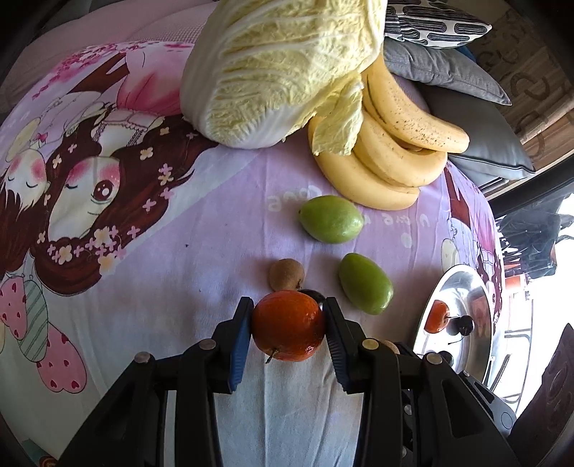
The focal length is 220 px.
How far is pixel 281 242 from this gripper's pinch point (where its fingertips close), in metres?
0.06

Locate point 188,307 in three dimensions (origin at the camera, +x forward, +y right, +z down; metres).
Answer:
(0.137, -0.067, 0.041)

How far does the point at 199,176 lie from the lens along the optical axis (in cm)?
16.1

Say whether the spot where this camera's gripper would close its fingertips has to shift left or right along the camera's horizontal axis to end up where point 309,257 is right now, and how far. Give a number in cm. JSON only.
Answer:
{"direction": "right", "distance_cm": 1.9}

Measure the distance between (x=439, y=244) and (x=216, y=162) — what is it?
0.28 meters

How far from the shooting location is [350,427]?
0.14 metres

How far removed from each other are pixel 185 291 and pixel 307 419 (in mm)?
140

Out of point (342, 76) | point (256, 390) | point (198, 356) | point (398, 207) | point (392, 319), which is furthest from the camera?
point (398, 207)

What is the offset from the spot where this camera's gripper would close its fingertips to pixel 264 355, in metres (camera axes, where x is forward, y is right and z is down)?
(0.015, -0.016, 0.044)

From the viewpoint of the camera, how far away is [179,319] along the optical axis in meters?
0.13

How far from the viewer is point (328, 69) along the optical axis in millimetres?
86

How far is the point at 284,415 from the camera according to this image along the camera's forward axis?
0.14 meters

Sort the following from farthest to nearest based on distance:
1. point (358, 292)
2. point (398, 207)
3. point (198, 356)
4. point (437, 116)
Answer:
point (437, 116) > point (398, 207) > point (358, 292) > point (198, 356)

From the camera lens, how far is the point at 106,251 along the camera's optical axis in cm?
12.4

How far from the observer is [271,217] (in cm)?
17.2

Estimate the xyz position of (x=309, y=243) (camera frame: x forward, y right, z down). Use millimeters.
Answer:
(179, 19, -3)

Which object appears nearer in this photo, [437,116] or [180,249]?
[180,249]

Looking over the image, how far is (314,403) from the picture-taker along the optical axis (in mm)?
145

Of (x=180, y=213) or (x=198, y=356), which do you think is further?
(x=180, y=213)

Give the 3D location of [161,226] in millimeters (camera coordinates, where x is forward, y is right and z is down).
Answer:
(143, -91, -15)

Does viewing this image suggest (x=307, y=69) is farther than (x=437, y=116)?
No

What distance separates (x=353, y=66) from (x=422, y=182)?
0.14 metres

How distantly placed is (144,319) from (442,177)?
1.462ft

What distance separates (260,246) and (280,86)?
11.0cm

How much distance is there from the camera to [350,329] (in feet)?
0.29

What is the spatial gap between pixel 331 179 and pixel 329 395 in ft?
0.61

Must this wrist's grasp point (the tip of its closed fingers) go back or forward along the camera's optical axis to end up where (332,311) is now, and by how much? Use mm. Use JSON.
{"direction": "back", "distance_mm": 28}
